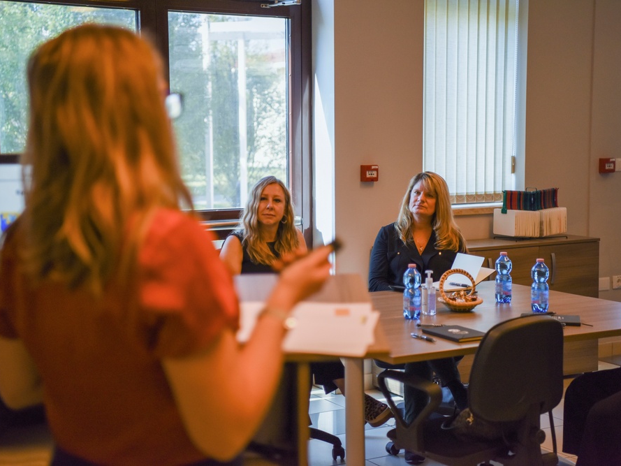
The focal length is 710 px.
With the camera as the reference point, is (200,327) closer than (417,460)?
Yes

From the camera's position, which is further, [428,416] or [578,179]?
[578,179]

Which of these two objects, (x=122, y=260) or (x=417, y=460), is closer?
(x=122, y=260)

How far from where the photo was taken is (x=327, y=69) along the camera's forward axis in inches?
179

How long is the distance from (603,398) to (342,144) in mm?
2252

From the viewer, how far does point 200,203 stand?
4.55 metres

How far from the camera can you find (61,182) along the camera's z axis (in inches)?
37.5

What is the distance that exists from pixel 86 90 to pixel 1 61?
3.42 m

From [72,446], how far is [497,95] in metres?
4.68

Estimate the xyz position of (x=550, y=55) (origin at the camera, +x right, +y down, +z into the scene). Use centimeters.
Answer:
(179, -132, 532)

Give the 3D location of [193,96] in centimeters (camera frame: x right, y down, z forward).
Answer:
(-73, -85, 444)

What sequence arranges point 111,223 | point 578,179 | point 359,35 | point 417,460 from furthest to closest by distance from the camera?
point 578,179, point 359,35, point 417,460, point 111,223

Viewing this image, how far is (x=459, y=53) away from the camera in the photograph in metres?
5.01

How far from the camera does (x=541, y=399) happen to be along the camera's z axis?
8.28ft

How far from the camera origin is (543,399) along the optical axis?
253 centimetres

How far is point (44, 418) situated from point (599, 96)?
4.79 m

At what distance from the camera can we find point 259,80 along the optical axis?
4611mm

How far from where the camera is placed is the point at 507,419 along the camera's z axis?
247 centimetres

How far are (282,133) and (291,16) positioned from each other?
764mm

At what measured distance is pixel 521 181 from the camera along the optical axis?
530cm

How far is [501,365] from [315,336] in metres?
1.19

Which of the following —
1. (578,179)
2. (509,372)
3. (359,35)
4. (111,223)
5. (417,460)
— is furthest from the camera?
(578,179)

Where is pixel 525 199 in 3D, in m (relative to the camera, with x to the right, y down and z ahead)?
(1.49, -0.23, 4.93)
